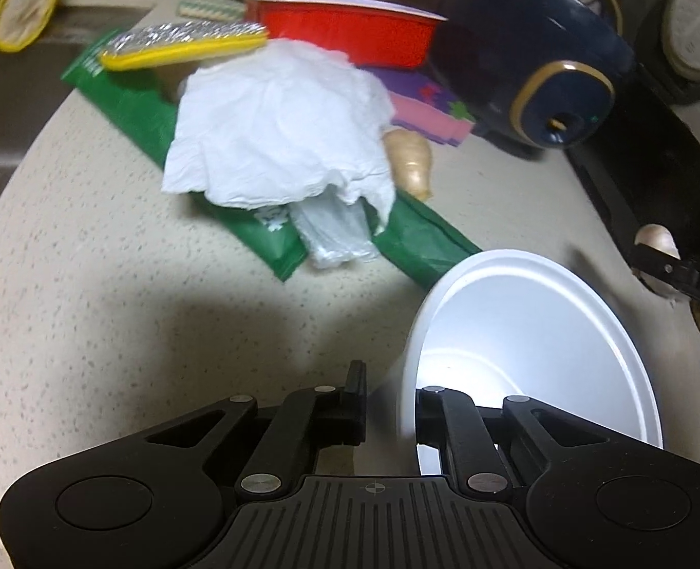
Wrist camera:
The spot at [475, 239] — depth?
About 27.2 centimeters from the camera.

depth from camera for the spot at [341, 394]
It's roughly 10.8 centimeters from the lens.

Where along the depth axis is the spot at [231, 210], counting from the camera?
Around 18.4 centimeters.

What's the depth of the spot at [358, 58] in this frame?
Around 28.0 centimeters.

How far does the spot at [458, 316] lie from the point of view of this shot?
The spot at [458, 316] sits about 16.5 centimeters away.

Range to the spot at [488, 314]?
I'd say 16.9 centimeters.

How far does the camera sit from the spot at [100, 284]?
About 15.4 centimeters.

